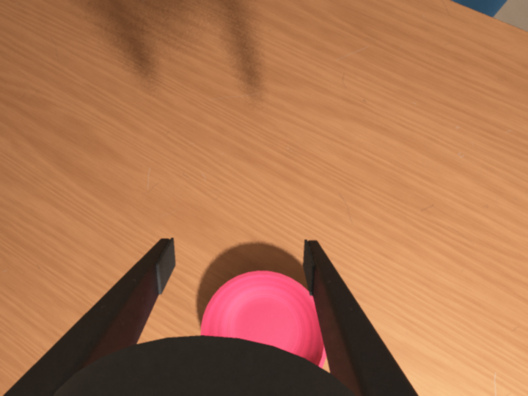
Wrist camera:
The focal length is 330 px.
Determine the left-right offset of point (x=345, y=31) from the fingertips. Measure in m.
0.09 m right
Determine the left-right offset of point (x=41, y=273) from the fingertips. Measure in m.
0.19 m left
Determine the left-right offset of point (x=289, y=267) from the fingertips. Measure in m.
0.03 m right
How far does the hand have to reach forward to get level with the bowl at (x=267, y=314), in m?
About 0.08 m
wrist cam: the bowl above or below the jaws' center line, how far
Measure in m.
0.10 m down
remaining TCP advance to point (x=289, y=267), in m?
About 0.09 m
